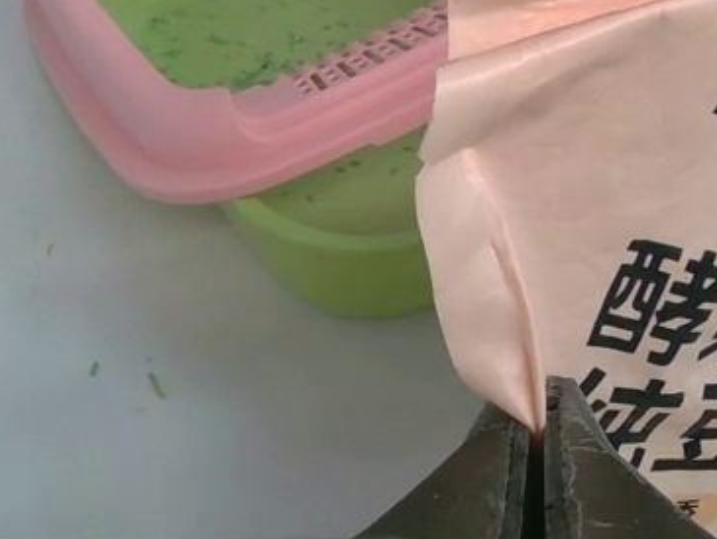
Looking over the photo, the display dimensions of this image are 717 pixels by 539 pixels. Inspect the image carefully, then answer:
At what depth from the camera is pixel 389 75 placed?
1.150 feet

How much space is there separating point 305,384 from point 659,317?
10.65 inches

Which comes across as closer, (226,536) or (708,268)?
(708,268)

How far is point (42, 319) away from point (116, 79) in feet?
0.374

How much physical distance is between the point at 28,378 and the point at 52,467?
46mm

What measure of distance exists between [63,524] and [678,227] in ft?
0.960

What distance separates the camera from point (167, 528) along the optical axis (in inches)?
13.71

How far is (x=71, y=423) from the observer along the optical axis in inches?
15.00

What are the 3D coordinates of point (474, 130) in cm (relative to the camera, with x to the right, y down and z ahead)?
(1.6, -1.9, 11.5)

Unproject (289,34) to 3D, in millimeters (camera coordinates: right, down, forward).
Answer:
(-40, -149, 564)

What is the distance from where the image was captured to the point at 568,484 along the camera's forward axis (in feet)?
0.299

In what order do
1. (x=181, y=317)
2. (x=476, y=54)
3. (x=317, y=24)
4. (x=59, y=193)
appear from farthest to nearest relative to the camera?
1. (x=317, y=24)
2. (x=59, y=193)
3. (x=181, y=317)
4. (x=476, y=54)

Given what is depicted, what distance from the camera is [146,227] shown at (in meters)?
0.457

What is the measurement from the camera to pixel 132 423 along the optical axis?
1.248ft

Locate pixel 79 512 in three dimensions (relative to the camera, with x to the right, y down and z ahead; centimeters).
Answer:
(-10.4, 9.4, 35.4)

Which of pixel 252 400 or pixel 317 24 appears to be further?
pixel 317 24

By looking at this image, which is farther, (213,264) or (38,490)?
(213,264)

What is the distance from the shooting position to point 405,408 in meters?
0.382

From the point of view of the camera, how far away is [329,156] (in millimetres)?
348

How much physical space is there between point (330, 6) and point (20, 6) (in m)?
0.188

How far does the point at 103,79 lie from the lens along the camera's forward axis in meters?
0.397

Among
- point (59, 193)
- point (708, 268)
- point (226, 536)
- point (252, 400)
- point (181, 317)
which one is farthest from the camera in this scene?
point (59, 193)

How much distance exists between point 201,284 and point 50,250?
7.4cm
